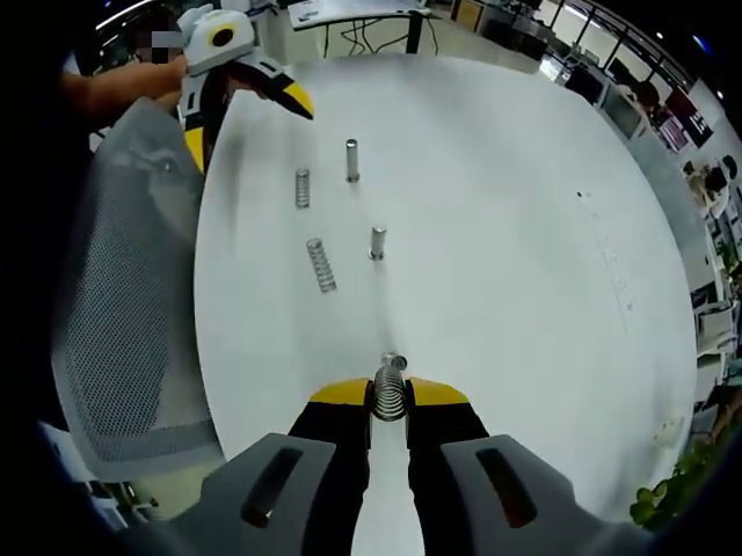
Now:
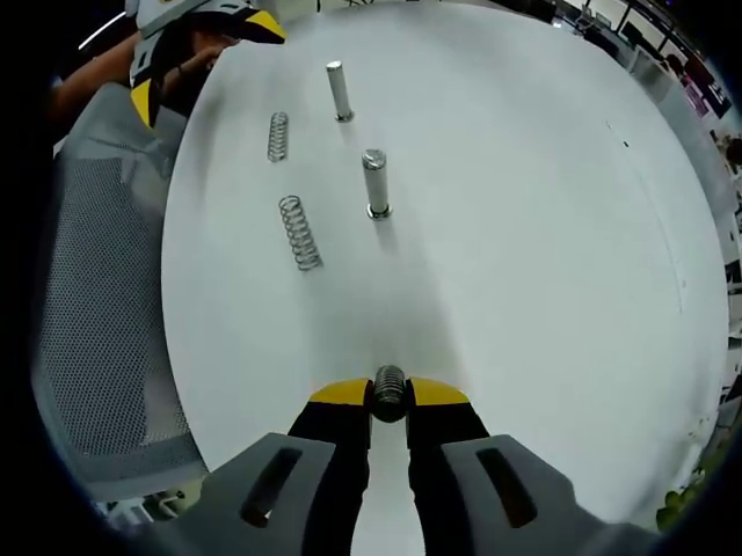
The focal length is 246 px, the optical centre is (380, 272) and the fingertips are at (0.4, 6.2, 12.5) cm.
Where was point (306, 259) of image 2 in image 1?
[325, 284]
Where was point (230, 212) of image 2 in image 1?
[262, 244]
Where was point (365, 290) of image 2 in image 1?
[366, 307]
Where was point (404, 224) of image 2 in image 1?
[393, 264]
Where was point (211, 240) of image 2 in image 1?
[246, 263]
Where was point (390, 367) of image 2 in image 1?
[389, 367]
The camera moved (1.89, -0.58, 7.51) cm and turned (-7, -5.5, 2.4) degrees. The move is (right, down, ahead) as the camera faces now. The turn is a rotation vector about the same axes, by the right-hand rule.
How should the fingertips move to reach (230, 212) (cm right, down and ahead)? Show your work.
In image 1: (262, 244)
Lens distortion: too large to triangulate
Depth by eye ≈ 16.9 cm
Right of the camera ≈ -12.2 cm
Down from the camera ≈ -4.9 cm
From the fingertips = (right, down, depth) - fingertips = (-12.2, -4.9, 16.9) - (0.4, 6.2, 12.5) = (-12.6, -11.1, 4.4) cm
Between the fingers? no
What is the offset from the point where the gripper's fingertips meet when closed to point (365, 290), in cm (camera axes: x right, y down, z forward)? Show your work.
In image 1: (366, 307)
Lens distortion: small
Corrected for the turn = (366, 307) rotated by (7, 5.5, -2.4) degrees = (391, 277)
Shift in x = 391 - 365 = 26 px
Pixels from centre = 391 - 380 = 11 px
Depth = (focal length · move right - pixels from centre · move ahead) / shift = (246 · 1.89 - 11 · 7.51) / 26 = (464.94 - 82.61) / 26 = 382.33 / 26 = 14.7 cm
Right of the camera = (x - centre x) · depth / focal length = (365 - 380) · 14.7 / 246 = -0.9 cm
Down from the camera = (y - centre y) · depth / focal length = (290 - 272) · 14.7 / 246 = 1.1 cm
From the fingertips = (right, down, depth) - fingertips = (-0.9, 1.1, 14.7) - (0.4, 6.2, 12.5) = (-1.3, -5.1, 2.2) cm
Between the fingers? no
